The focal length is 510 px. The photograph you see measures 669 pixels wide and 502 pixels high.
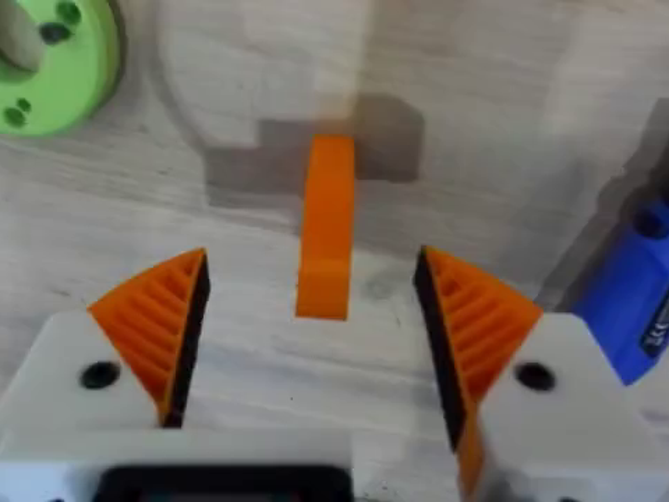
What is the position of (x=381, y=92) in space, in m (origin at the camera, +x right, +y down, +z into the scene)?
(0.021, -0.071, 0.229)

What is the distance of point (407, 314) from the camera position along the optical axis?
11.80 inches

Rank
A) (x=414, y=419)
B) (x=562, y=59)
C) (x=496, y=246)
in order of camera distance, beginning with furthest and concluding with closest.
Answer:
(x=414, y=419) > (x=496, y=246) > (x=562, y=59)

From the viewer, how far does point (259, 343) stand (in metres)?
0.32

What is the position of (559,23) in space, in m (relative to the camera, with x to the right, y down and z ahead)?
(0.092, -0.094, 0.213)

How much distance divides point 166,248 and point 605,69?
22.9 centimetres

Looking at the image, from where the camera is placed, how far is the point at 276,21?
0.701 ft

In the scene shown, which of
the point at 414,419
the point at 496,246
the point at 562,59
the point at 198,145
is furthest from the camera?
the point at 414,419

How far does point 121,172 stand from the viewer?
253 mm

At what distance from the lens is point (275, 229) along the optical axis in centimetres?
27.0

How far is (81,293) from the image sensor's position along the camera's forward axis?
0.979ft

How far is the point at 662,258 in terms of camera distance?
0.757 feet

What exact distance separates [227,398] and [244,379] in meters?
0.02

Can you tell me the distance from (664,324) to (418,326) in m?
0.12

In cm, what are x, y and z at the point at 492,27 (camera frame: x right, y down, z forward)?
(6.5, -9.3, 21.4)

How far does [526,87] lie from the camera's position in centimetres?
22.8

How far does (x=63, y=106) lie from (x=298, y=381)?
0.21 metres

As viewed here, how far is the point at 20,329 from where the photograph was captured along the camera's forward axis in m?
0.32

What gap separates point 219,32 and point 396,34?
7.6cm

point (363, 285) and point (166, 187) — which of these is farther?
point (363, 285)

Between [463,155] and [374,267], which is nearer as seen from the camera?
[463,155]

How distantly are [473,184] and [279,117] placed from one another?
99mm

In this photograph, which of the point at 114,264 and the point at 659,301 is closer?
the point at 659,301
